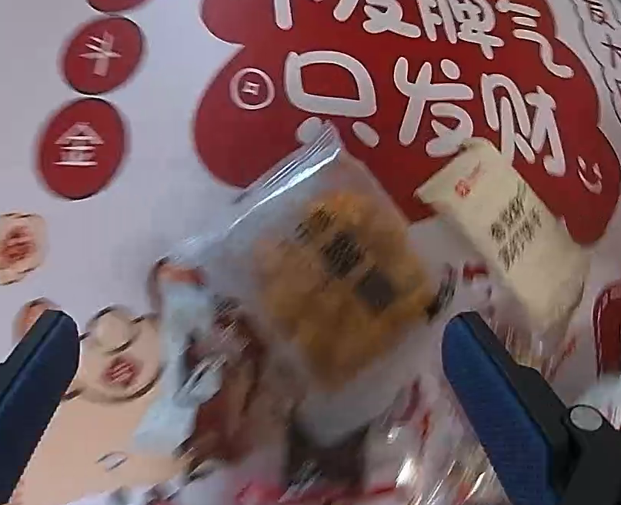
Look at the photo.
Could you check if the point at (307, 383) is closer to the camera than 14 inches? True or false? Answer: true
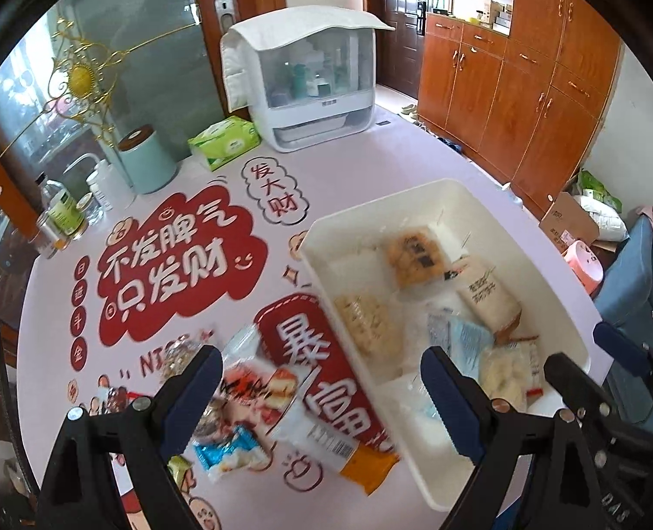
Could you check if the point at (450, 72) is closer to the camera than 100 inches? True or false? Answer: true
